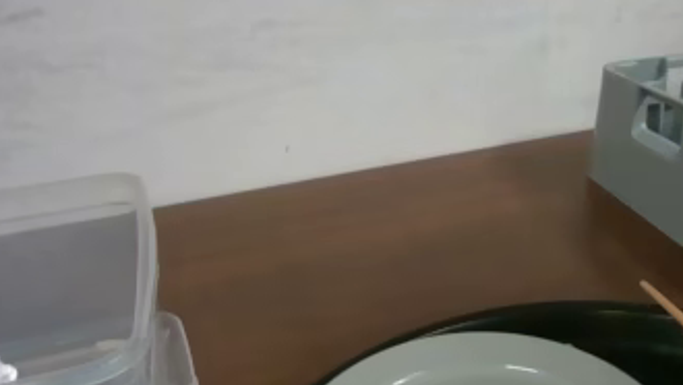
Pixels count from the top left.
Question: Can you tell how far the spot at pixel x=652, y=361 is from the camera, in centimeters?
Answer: Roughly 36 centimeters

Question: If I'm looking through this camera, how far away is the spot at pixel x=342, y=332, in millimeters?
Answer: Roughly 428 millimeters

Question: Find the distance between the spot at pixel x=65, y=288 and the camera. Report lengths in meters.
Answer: Roughly 0.41 meters

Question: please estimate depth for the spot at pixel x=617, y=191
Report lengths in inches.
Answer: Roughly 22 inches

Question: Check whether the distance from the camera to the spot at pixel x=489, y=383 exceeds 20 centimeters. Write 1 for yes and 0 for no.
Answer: 1

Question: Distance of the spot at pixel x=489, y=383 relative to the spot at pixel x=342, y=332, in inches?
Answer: Roughly 4 inches

